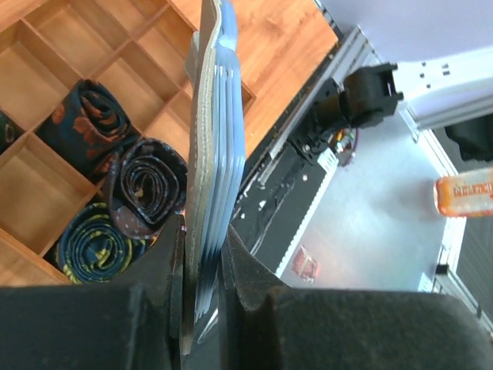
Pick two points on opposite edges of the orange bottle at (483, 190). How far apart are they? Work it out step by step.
Actual size: about 10.2 cm
Endpoints: (480, 169), (487, 214)
Size in the image = sqrt((487 - 480)^2 + (214 - 169)^2) = 46 px
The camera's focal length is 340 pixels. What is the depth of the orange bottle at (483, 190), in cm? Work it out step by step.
Depth = focal length * actual size / size in the image = 340 * 10.2 / 46 = 75.4 cm
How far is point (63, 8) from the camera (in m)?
0.405
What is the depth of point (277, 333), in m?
0.031
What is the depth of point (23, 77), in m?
0.369
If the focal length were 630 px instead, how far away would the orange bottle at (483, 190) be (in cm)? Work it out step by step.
Depth = focal length * actual size / size in the image = 630 * 10.2 / 46 = 139.7 cm
